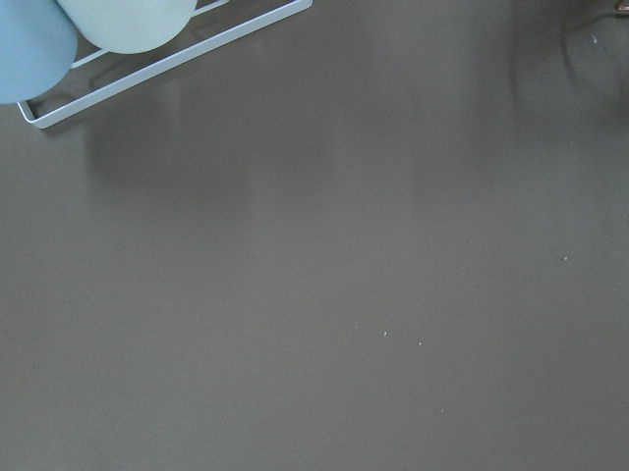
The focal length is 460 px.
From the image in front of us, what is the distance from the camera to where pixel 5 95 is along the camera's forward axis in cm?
25.1

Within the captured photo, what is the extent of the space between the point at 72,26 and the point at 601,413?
447 mm

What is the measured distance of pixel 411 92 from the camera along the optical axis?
1.154ft

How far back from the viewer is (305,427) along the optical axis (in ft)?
1.09

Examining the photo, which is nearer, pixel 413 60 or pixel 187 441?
pixel 187 441

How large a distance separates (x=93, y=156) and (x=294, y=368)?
0.704 ft

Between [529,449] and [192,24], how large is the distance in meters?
0.41

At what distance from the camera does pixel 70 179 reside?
33.4 centimetres

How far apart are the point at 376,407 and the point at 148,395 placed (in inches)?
6.51

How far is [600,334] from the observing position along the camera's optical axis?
0.35 meters

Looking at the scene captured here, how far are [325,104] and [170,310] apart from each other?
192mm

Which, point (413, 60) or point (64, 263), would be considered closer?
point (64, 263)

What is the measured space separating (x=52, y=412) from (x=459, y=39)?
0.41m

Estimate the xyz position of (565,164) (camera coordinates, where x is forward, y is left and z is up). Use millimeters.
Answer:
(355, -195, 58)

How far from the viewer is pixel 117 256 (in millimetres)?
333

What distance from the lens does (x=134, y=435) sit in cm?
32.6

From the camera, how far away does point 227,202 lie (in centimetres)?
34.0

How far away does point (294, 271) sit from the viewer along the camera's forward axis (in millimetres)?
339

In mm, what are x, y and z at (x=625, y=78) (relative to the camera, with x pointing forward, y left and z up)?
(362, -247, 127)

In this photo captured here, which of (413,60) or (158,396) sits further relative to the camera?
(413,60)

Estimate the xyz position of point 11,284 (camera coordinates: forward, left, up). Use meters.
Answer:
(0.328, 0.218, -0.033)
